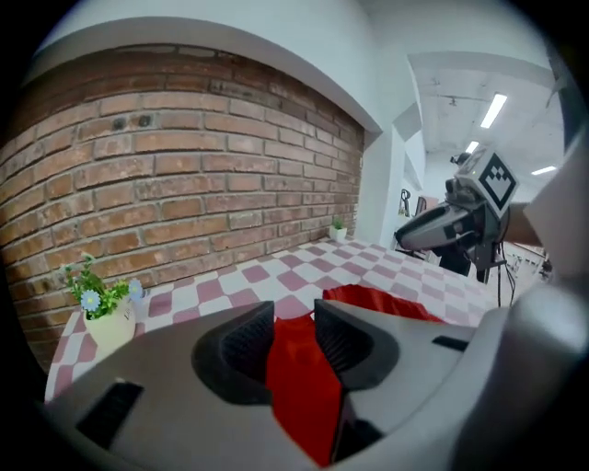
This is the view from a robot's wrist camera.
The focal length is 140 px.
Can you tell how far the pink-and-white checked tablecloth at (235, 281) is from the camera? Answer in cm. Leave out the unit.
36.9
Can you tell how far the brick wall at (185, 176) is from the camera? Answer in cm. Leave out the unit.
28.7
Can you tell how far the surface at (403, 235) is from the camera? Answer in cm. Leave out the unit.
17.5
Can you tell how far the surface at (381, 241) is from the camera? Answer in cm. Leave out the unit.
88.0
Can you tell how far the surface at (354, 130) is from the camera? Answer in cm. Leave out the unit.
68.6
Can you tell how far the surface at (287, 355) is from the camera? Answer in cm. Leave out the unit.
18.4
